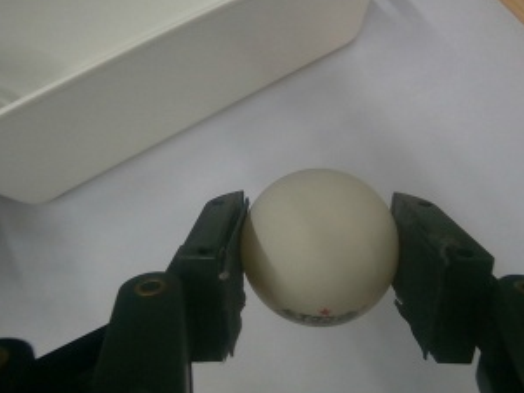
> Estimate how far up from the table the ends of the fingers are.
12.9 centimeters
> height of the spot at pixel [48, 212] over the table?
0.0 centimeters
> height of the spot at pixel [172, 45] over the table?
8.7 centimeters
